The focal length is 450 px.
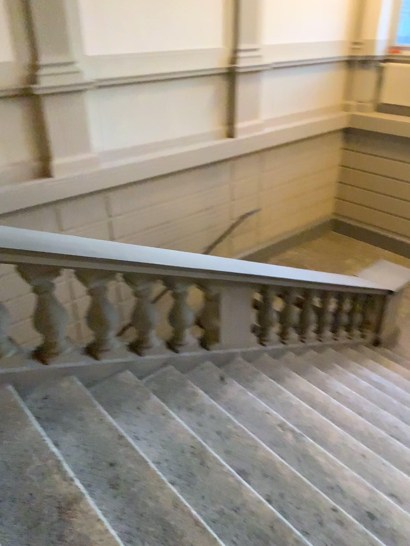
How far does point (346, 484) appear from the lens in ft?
8.12

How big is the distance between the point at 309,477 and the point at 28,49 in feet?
14.3

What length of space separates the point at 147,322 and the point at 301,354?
1838 mm

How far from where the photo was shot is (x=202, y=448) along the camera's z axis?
2348 mm

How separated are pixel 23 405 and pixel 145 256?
1.05m

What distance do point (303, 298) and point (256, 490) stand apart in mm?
2077

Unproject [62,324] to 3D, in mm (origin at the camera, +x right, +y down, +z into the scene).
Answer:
(-754, 303, 2400)

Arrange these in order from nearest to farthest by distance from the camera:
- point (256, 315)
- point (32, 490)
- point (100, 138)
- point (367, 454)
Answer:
1. point (32, 490)
2. point (367, 454)
3. point (256, 315)
4. point (100, 138)

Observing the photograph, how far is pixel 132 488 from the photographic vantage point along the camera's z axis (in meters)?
1.94

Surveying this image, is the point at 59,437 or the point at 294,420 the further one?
the point at 294,420

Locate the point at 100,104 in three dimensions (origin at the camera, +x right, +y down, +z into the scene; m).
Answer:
(-1.09, -1.70, 4.74)

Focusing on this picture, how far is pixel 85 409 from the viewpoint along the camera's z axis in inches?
91.3

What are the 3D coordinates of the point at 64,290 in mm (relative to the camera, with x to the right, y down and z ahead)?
(-717, 118, 2316)

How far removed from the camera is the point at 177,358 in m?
3.17

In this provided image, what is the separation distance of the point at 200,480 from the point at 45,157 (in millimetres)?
3741

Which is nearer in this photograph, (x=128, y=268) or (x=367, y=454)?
(x=128, y=268)

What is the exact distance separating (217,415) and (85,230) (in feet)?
9.49

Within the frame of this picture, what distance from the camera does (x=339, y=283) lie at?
151 inches

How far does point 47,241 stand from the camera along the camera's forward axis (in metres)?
2.18

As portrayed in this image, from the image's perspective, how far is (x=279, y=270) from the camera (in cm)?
343

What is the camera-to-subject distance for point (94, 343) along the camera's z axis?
8.77 ft

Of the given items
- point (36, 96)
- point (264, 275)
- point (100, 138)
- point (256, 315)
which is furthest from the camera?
point (100, 138)

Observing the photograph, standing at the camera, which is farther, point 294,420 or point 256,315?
point 256,315
